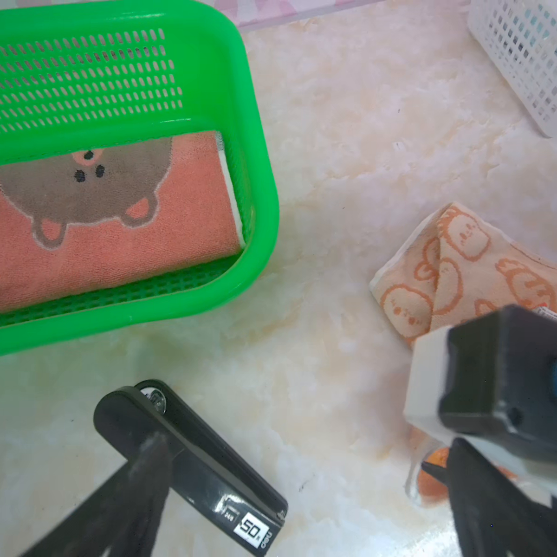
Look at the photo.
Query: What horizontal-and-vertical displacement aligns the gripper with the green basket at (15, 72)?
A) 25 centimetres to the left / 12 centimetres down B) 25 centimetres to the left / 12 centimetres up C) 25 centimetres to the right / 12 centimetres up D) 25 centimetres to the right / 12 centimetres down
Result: B)
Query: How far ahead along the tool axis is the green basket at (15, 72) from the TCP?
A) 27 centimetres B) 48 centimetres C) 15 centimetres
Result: A)
